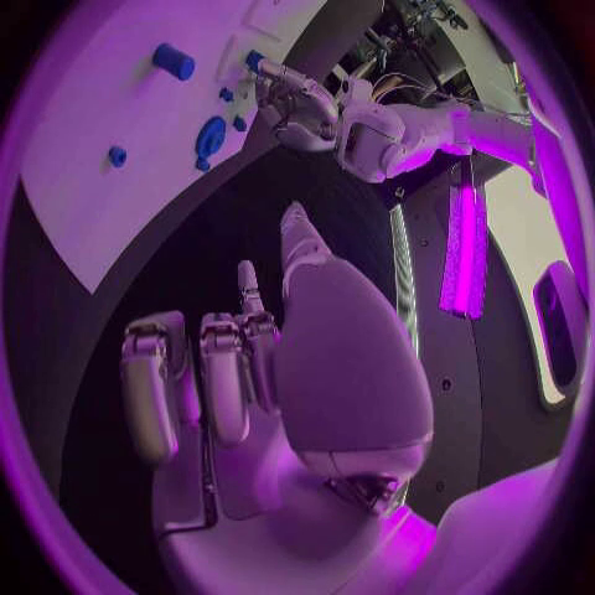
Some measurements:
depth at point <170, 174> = 7.2 inches
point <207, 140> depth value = 7.8 inches
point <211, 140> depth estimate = 7.9 inches
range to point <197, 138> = 7.3 inches
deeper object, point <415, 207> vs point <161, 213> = point <415, 207>
